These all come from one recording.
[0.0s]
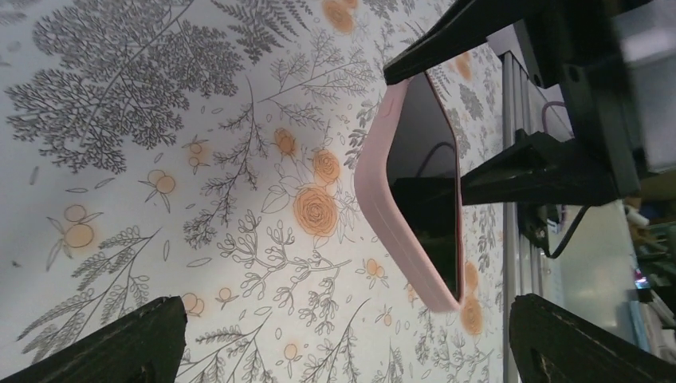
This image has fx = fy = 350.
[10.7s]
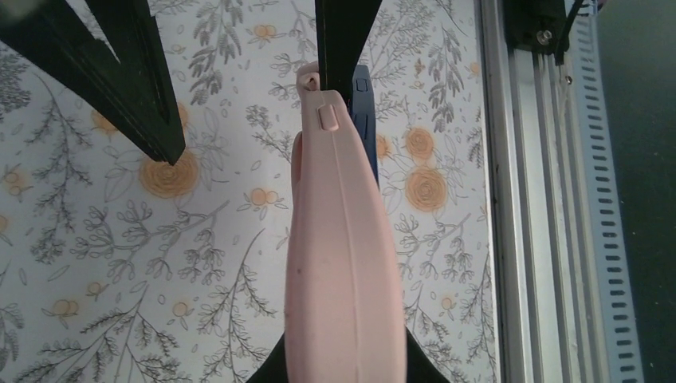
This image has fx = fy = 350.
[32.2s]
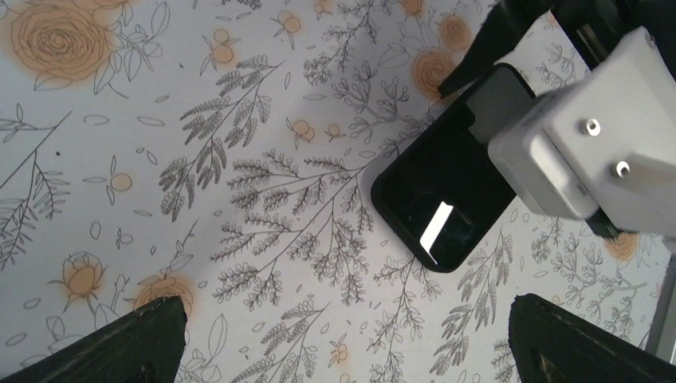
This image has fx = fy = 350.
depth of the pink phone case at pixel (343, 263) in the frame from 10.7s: 5.9 centimeters.
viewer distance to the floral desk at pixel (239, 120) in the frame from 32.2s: 19.5 centimeters.
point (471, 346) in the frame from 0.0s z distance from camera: 32.7 centimeters.
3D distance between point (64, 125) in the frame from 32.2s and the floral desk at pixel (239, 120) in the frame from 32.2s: 8.3 centimeters.
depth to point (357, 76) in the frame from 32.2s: 22.2 centimeters.
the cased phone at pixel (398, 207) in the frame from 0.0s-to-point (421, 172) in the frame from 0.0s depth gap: 3.2 centimeters.
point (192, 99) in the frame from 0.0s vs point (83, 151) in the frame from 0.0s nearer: Point (83, 151) in the frame from 0.0s.
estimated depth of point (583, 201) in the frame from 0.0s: 16.8 centimeters.
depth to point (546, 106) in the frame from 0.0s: 71.8 centimeters.
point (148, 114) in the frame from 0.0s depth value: 19.9 centimeters.
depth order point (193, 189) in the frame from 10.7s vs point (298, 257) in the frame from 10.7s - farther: Point (193, 189) in the frame from 10.7s.
